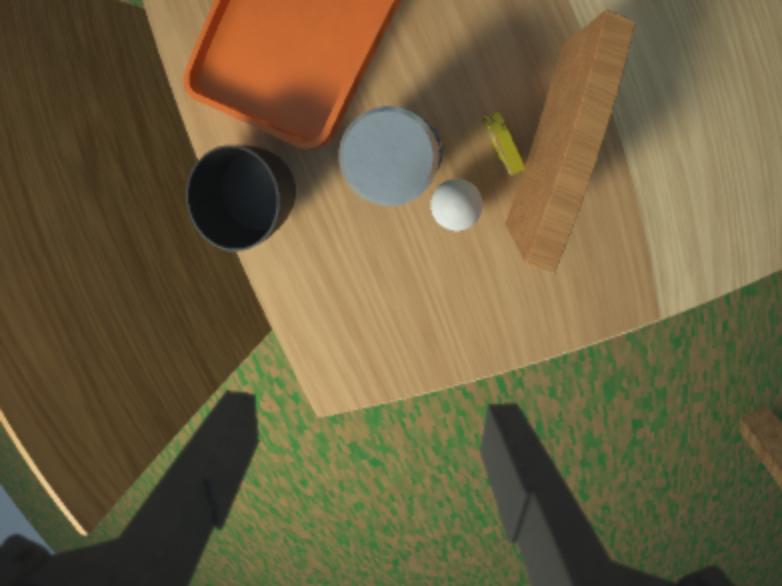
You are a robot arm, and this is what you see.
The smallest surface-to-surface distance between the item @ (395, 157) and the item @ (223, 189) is 7.3 centimetres.
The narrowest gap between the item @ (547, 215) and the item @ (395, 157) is 7.8 centimetres.
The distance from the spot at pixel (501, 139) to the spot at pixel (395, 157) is 11.1 centimetres.
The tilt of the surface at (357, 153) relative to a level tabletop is 0 deg.
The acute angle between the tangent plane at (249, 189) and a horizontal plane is 0 deg.
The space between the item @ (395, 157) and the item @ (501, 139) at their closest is 4.4 centimetres.
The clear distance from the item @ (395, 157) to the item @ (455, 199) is 0.9 centimetres.
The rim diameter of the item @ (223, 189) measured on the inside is 9.7 centimetres.
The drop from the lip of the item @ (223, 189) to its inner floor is 5.8 centimetres.
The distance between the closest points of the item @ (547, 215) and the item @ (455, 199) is 2.8 centimetres.
